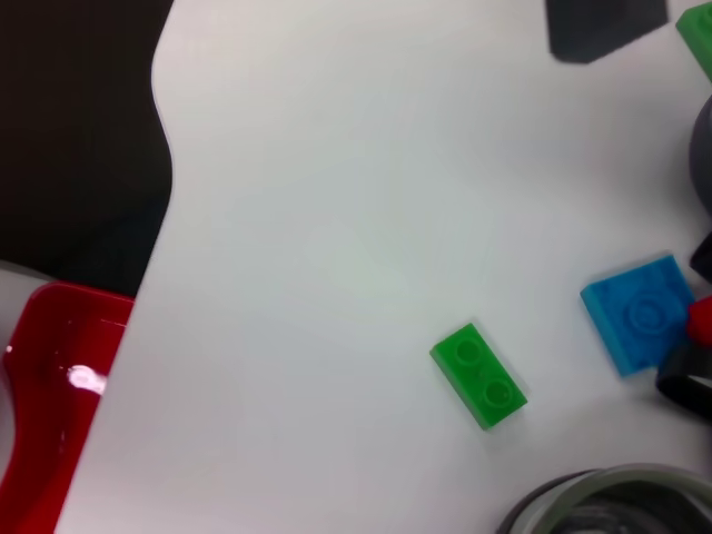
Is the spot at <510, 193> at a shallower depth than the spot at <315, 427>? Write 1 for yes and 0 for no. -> 0
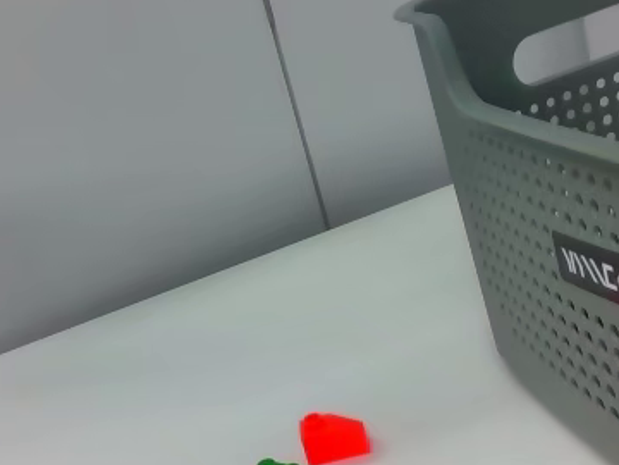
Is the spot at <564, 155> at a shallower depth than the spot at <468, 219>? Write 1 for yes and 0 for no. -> 1
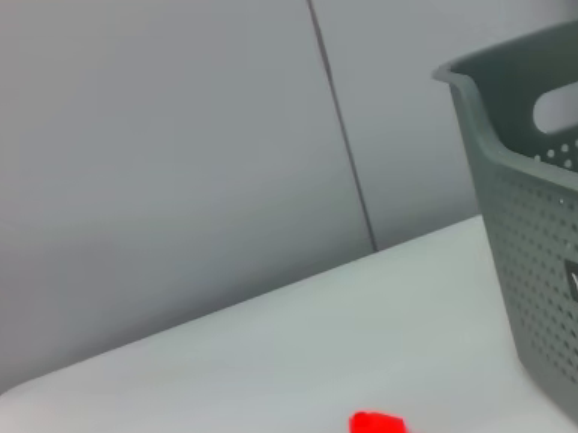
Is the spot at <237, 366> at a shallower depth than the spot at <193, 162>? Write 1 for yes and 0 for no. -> 1
